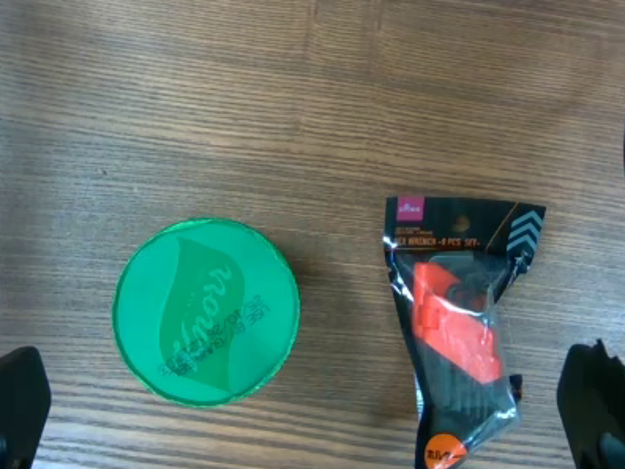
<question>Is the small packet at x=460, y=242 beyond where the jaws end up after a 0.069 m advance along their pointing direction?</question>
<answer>yes</answer>
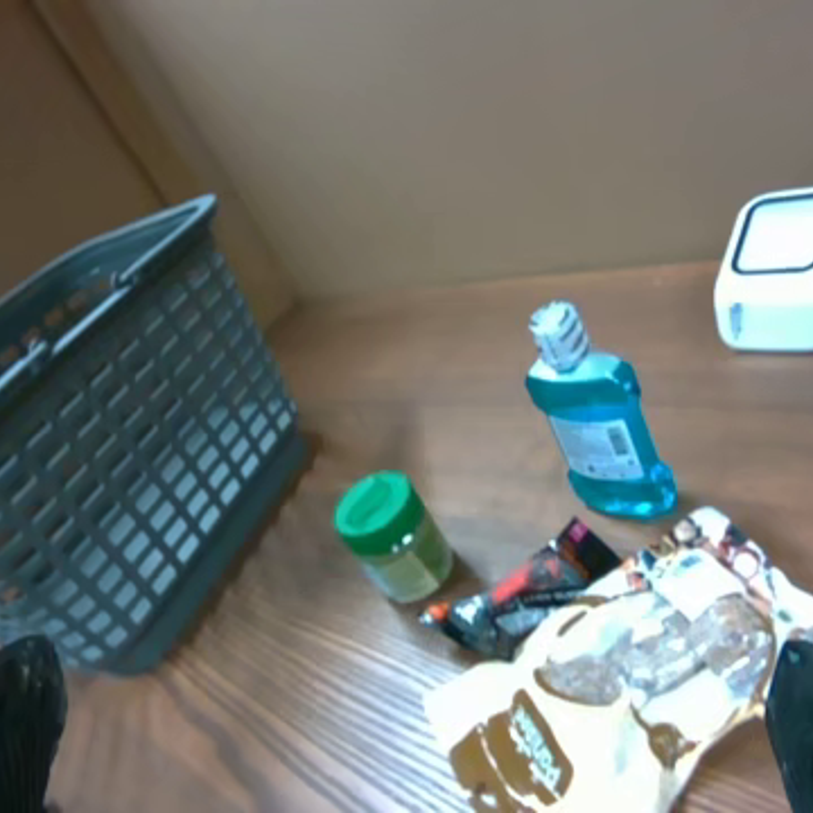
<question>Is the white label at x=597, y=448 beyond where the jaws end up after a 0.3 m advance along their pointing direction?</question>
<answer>yes</answer>
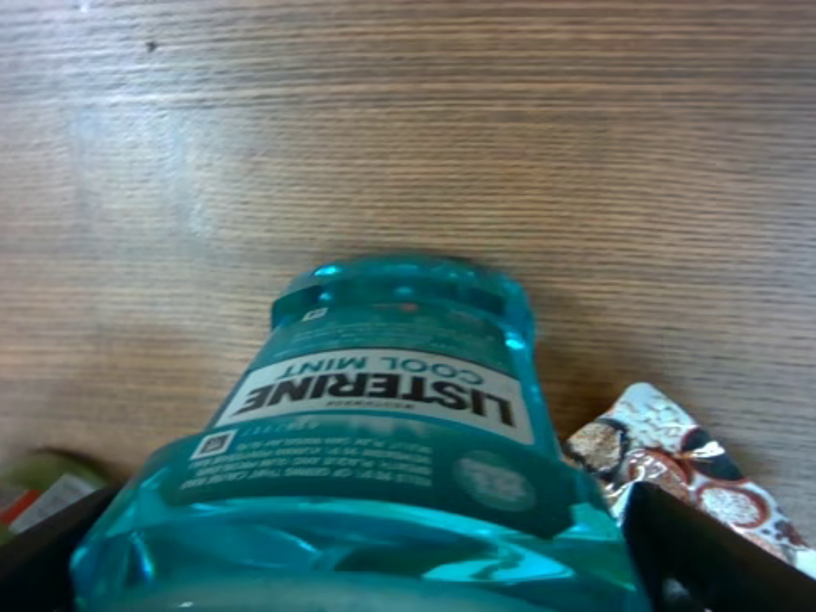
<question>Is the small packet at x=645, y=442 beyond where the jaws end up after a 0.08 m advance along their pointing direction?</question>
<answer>no</answer>
